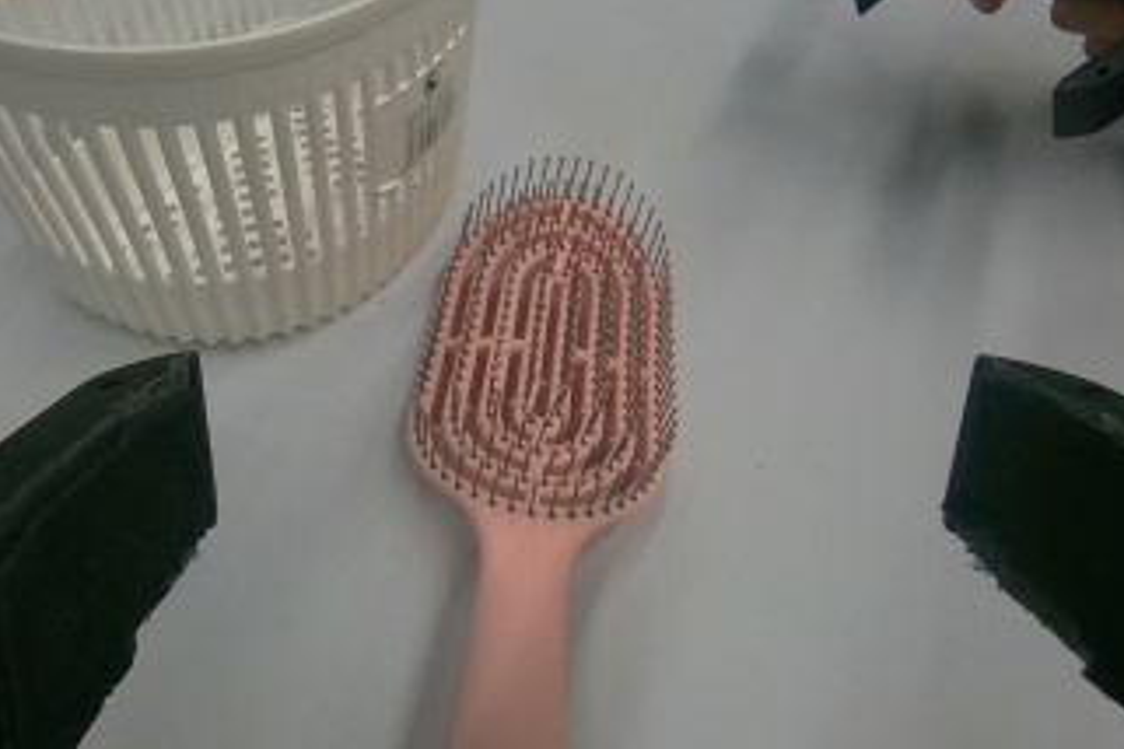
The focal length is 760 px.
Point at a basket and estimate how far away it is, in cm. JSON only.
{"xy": [194, 64], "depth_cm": 15.1}
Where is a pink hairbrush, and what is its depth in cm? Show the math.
Location: (544, 393)
Opposite edges: (414, 453), (667, 453)
Size in pixels = 667 - 414 = 253 px
Physical size: about 6.8 cm
Distance from the camera = focal length * physical size / size in pixels = 760 * 6.8 / 253 = 20.4 cm
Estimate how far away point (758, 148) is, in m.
0.324
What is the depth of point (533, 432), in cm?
20.0
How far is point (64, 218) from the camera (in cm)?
18.9
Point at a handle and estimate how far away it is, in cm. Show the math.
Location: (509, 715)
Opposite edges: (470, 632), (564, 639)
Size in pixels = sqrt((564 - 470)^2 + (639 - 632)^2) = 94 px
Physical size: about 2.0 cm
Distance from the camera = focal length * physical size / size in pixels = 760 * 2.0 / 94 = 16.2 cm
